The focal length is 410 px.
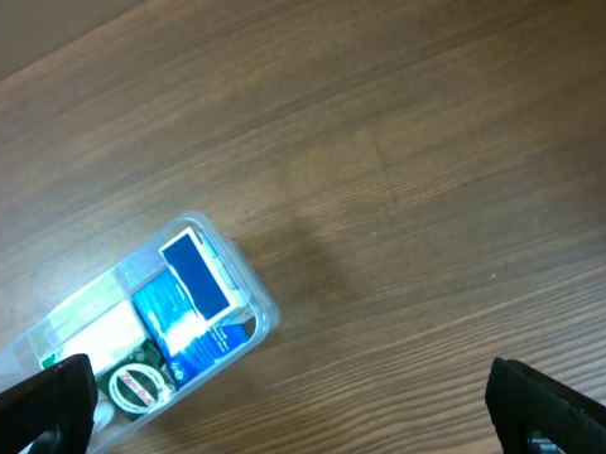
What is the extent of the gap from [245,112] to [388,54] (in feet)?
0.568

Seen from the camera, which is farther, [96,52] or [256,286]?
[96,52]

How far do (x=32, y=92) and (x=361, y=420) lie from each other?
0.582 m

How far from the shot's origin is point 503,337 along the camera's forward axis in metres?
0.385

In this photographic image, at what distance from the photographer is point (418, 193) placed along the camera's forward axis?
0.422m

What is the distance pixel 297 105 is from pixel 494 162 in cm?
21.9

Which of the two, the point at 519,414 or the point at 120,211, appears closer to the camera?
the point at 519,414

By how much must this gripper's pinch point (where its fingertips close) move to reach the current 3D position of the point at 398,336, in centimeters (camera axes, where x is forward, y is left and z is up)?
(30.9, -9.5, -7.3)

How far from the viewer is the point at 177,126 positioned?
0.492 m

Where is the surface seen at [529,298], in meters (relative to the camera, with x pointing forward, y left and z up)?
(0.386, -0.214, -0.067)

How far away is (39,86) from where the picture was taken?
21.48 inches

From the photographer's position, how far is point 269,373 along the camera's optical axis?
0.424 m

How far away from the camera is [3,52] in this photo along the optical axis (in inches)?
20.74

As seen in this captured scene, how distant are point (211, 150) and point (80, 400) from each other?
0.415m

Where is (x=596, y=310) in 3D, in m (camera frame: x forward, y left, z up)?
(0.373, -0.269, -0.077)

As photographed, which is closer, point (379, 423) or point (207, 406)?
point (379, 423)

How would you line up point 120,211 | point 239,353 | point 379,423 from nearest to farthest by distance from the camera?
point 379,423 → point 239,353 → point 120,211

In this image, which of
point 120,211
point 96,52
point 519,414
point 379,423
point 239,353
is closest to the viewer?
point 519,414

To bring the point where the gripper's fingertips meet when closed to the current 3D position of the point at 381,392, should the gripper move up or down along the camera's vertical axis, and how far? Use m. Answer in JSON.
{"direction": "down", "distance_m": 0.127}

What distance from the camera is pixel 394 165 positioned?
43.1 centimetres

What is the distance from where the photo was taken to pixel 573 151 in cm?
39.8

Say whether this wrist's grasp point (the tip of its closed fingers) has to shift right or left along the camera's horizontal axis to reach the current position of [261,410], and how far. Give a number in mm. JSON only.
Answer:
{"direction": "left", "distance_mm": 42}

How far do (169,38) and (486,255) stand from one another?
454mm

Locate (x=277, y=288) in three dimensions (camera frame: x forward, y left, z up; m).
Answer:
(0.436, 0.027, -0.065)

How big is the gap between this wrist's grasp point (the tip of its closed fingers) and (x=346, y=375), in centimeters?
33.6

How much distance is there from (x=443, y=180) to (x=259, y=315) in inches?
9.20

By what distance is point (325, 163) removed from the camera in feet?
1.468
